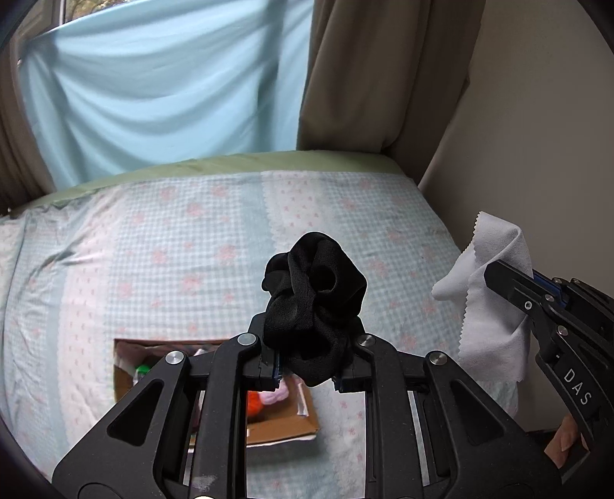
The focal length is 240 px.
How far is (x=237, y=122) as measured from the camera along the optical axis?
833 millimetres

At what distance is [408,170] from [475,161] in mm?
317

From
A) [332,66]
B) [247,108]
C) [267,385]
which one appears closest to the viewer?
[267,385]

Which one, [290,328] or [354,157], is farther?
[354,157]

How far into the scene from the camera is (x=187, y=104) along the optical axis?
68.9cm

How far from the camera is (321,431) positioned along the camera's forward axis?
338 millimetres

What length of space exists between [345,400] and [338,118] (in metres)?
0.797

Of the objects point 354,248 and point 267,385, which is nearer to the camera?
point 267,385

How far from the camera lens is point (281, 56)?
0.645m

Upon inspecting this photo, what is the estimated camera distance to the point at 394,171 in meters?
0.811

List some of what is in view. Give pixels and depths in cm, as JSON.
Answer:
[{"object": "black scrunchie", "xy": [314, 304], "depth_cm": 8.4}, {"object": "open cardboard box", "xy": [284, 427], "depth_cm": 29.0}]

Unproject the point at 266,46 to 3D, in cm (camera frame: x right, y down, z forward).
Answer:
(-14.3, -70.9, 59.7)

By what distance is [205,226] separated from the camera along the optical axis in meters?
0.547

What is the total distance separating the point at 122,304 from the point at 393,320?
602 mm

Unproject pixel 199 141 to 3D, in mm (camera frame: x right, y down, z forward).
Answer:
(-450, -442, 840)

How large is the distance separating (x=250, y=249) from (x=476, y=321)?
18.87 inches

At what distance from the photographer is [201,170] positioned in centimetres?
65.6

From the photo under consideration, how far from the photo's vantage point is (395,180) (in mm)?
761
